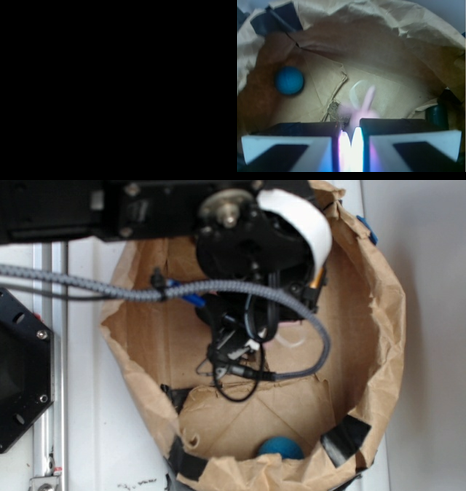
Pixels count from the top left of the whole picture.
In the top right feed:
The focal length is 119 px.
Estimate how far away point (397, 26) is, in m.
0.097
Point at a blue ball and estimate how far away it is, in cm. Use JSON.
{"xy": [289, 80], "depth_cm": 15.6}
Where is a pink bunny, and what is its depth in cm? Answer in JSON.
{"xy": [366, 102], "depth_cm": 17.3}
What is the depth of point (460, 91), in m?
0.103
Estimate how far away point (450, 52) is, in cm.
8.8
